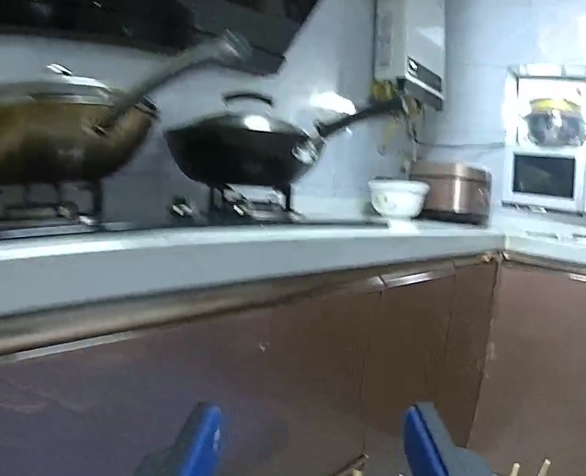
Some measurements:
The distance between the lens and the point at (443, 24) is 160.1 cm.
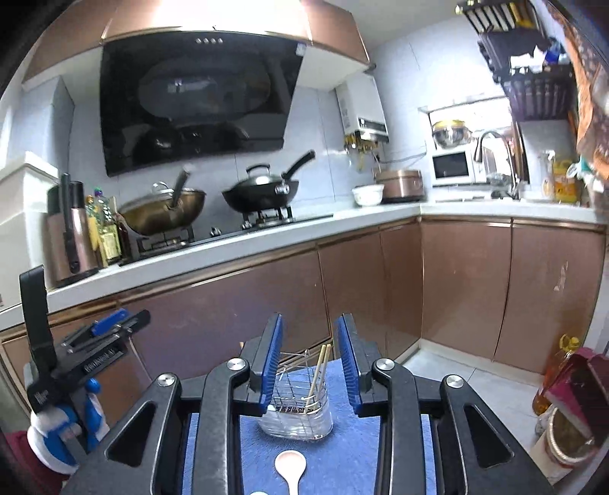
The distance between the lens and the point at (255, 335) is 60.9 cm.
